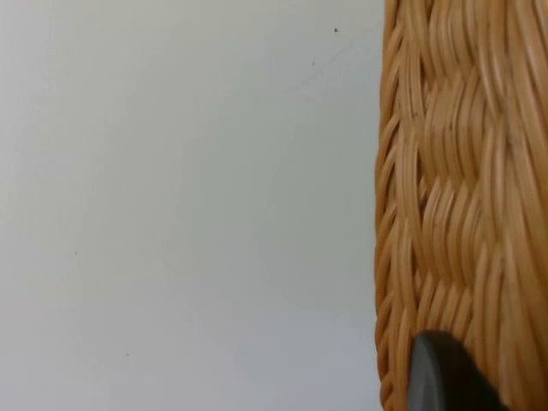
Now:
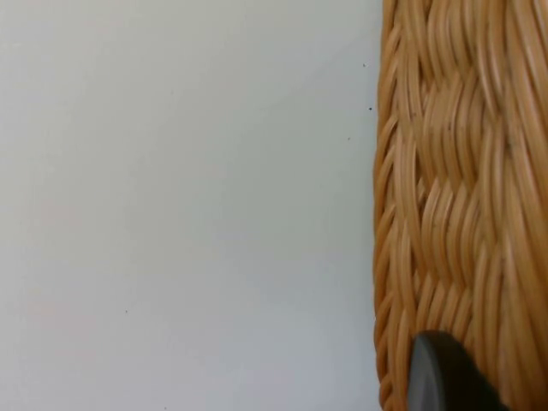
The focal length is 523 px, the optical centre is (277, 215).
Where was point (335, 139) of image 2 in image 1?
[297, 63]
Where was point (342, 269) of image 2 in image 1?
[313, 204]
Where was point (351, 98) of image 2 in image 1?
[313, 15]
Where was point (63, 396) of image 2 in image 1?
[12, 344]
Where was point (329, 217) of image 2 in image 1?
[295, 149]
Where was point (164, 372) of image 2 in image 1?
[122, 318]
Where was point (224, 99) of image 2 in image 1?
[168, 21]
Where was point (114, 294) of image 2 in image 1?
[59, 235]
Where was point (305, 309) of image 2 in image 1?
[274, 248]
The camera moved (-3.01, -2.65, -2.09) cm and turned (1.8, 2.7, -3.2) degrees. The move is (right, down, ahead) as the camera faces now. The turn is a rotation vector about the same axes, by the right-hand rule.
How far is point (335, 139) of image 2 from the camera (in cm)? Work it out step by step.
In image 1: (297, 63)
Lens distortion: small
Corrected for the turn = (297, 63) rotated by (-1.8, -2.7, 3.2) degrees = (280, 81)
Shift in y = 81 - 139 = -58 px
Pixels from centre = 81 - 215 = -134 px
Depth = (focal length * move down - pixels from centre * move ahead) / shift = (523 * (-2.65) - (-134) * (-2.09)) / (-58) = (-1385.95 - 280.06) / (-58) = -1666.01 / (-58) = 28.7 cm
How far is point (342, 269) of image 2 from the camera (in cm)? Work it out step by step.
In image 1: (313, 204)
Lens distortion: small
Corrected for the turn = (313, 204) rotated by (-1.8, -2.7, 3.2) degrees = (288, 222)
Shift in x = 288 - 342 = -54 px
Pixels from centre = 288 - 277 = 11 px
Depth = (focal length * move right - pixels from centre * move ahead) / shift = (523 * (-3.01) - 11 * (-2.09)) / (-54) = (-1574.23 - (-22.99)) / (-54) = -1551.24 / (-54) = 28.7 cm
